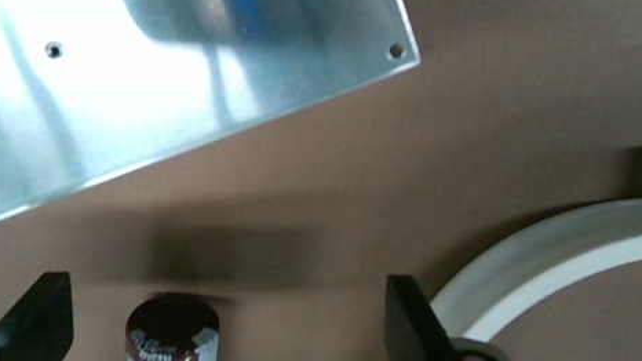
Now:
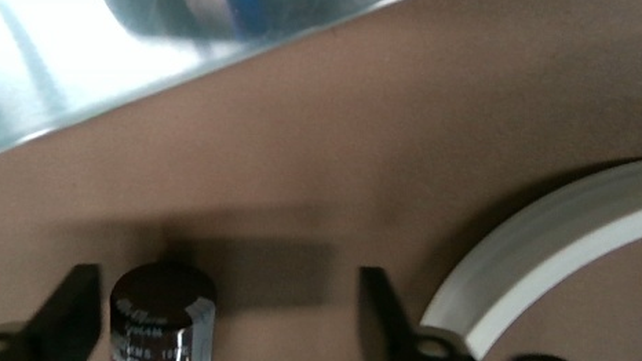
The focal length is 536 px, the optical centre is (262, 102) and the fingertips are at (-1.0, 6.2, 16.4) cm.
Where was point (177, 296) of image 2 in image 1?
[184, 327]
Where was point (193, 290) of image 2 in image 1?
[199, 321]
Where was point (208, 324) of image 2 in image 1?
[212, 351]
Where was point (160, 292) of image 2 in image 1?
[170, 323]
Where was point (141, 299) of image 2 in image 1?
[153, 330]
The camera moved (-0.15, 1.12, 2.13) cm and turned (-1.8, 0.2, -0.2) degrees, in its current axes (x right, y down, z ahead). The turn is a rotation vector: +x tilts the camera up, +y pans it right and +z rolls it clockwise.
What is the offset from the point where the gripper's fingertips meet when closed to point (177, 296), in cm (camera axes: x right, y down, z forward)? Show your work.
Match in image 1: (184, 327)
Lens distortion: small
Corrected for the turn = (184, 327) rotated by (1.8, -0.2, 0.2) degrees = (182, 307)
Shift in y = 307 - 296 = 11 px
Pixels from centre = 307 - 102 = 205 px
Depth = (focal length * move down - pixels from centre * move ahead) / shift = (536 * 1.12 - 205 * 2.13) / 11 = (600.32 - 436.65) / 11 = 163.67 / 11 = 14.9 cm
Right of the camera = (x - centre x) * depth / focal length = (177 - 262) * 14.9 / 536 = -2.4 cm
Down from the camera = (y - centre y) * depth / focal length = (296 - 102) * 14.9 / 536 = 5.4 cm
From the fingertips = (right, down, depth) - fingertips = (-2.4, 5.4, 14.9) - (-1.0, 6.2, 16.4) = (-1.4, -0.8, -1.5) cm
Is that point where the fingertips would close? yes
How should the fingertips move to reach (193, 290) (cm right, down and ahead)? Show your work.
Match in image 1: (199, 321)
Lens distortion: small, but the shift is too small to rely on once the turn is undone
Depth ~ 15.2 cm
Right of the camera = (x - centre x) * depth / focal length = (193 - 262) * 15.2 / 536 = -2.0 cm
Down from the camera = (y - centre y) * depth / focal length = (290 - 102) * 15.2 / 536 = 5.3 cm
From the fingertips = (right, down, depth) - fingertips = (-2.0, 5.3, 15.2) - (-1.0, 6.2, 16.4) = (-1.0, -0.9, -1.2) cm
Is that point where the fingertips would close? yes
